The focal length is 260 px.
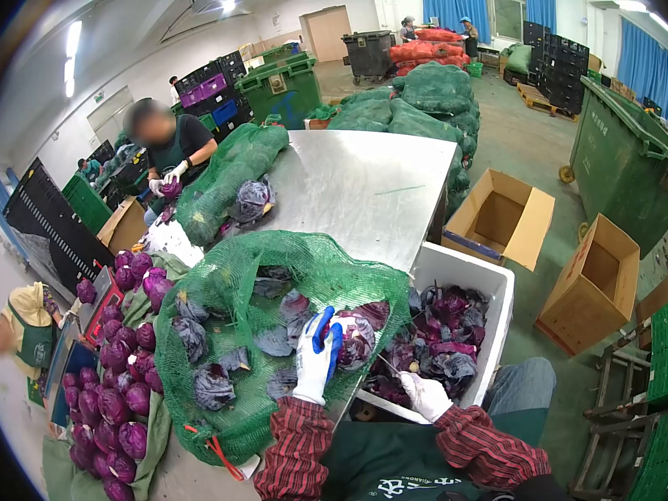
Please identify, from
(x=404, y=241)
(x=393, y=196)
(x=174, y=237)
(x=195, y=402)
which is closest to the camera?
(x=195, y=402)

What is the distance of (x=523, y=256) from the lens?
825mm

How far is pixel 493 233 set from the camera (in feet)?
5.239

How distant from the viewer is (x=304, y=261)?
23.14 inches

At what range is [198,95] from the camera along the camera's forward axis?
2638mm

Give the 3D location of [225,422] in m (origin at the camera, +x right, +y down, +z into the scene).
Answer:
(-0.248, 0.367, 0.429)

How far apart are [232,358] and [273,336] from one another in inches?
4.82

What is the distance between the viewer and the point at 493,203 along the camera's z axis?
4.477ft

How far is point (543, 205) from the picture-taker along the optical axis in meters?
0.929

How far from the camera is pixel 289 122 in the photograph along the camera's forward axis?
2.294 meters

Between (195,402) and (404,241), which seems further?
(404,241)

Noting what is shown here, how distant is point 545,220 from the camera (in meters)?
0.877

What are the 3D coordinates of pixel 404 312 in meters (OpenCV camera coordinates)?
(0.156, 0.137, 0.545)

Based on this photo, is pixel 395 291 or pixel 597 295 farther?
pixel 597 295

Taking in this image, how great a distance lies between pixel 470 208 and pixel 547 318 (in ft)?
2.444

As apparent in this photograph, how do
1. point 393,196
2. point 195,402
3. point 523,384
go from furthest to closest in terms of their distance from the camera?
1. point 393,196
2. point 195,402
3. point 523,384

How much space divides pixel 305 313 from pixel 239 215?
453mm

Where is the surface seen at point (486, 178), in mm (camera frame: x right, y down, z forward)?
(823, -411, 1191)

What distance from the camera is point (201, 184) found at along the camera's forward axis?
113.8 cm

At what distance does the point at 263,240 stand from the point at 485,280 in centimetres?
78.9

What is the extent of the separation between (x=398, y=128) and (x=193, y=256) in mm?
1236

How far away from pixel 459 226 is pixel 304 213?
0.701 meters
